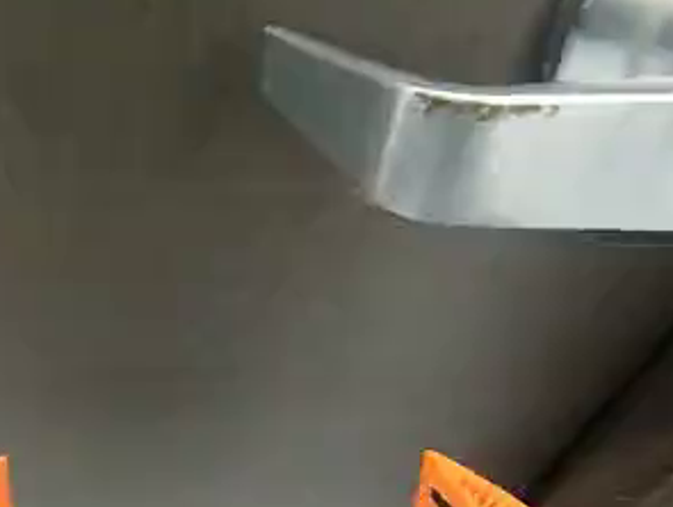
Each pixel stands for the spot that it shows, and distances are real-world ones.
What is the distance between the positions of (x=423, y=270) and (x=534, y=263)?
0.040m

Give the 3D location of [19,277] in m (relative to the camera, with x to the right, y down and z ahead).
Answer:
(-0.105, 0.006, 0.166)

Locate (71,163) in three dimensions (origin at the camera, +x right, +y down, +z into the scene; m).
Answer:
(-0.076, -0.027, 0.151)

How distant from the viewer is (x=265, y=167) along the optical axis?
0.168 m

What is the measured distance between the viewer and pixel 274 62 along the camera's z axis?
0.474ft

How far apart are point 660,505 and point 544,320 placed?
10.4 cm

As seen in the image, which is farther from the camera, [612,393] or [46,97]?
[612,393]

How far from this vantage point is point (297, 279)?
19.6 cm

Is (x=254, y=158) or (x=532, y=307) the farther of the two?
(x=532, y=307)

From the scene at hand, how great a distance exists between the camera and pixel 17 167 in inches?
5.75

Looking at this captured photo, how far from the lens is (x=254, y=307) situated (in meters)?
0.198

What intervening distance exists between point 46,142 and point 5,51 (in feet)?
0.081

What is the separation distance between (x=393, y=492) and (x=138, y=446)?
145 mm

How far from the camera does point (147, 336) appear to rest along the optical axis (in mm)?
194

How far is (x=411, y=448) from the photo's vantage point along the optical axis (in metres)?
0.277

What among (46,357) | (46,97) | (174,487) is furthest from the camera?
(174,487)

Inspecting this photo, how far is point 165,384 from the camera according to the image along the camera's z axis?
21.1cm
